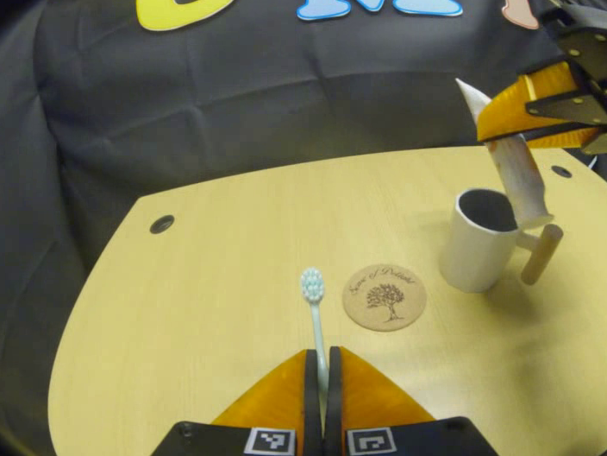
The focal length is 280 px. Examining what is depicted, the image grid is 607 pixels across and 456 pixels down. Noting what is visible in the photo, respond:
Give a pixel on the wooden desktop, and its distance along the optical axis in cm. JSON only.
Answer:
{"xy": [219, 300], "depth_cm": 34.6}

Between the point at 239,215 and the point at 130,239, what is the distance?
0.839 ft

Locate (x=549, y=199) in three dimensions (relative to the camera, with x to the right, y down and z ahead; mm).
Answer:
(490, -72, 387)

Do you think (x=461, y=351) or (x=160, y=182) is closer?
(x=461, y=351)

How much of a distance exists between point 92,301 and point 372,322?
0.472 m

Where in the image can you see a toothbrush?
[314, 313]

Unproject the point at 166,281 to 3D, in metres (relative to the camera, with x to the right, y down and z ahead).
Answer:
(-0.217, 0.093, 0.390)

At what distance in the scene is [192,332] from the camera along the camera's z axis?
310mm

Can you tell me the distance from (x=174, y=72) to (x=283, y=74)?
0.291m

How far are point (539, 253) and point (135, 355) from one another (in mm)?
521

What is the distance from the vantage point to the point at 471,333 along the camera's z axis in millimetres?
244

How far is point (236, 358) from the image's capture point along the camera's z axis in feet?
0.896

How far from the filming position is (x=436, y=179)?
49.7cm

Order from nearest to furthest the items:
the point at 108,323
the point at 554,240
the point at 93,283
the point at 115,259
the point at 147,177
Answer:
the point at 554,240
the point at 108,323
the point at 93,283
the point at 115,259
the point at 147,177

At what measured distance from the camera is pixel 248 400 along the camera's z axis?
8.3 cm

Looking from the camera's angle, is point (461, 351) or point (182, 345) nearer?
point (461, 351)

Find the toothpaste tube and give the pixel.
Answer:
(519, 171)

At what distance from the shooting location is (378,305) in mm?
298

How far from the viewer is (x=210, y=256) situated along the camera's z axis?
0.422 m

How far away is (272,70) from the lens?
22.40 inches

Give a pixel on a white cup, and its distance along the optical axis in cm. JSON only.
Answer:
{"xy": [483, 240], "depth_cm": 23.8}

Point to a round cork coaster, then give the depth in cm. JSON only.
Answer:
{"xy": [384, 296], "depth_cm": 30.6}
